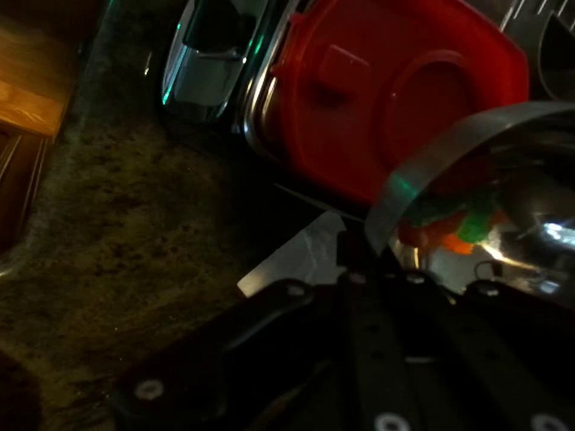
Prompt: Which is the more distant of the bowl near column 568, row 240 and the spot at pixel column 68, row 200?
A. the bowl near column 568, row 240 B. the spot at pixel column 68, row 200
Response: B. the spot at pixel column 68, row 200

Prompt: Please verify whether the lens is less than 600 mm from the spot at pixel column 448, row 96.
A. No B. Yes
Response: B. Yes

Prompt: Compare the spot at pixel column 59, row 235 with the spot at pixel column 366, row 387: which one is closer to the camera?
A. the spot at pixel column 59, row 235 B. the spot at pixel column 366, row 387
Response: B. the spot at pixel column 366, row 387

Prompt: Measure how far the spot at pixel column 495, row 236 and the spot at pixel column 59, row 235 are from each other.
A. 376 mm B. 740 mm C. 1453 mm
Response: A. 376 mm

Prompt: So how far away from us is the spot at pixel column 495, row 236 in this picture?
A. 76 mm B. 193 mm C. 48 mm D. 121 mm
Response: B. 193 mm

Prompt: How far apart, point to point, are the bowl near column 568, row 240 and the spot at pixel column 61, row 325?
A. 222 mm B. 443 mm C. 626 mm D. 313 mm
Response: B. 443 mm

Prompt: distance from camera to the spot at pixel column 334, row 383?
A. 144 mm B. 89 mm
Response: B. 89 mm

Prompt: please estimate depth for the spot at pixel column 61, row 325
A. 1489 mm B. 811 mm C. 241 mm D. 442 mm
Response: D. 442 mm

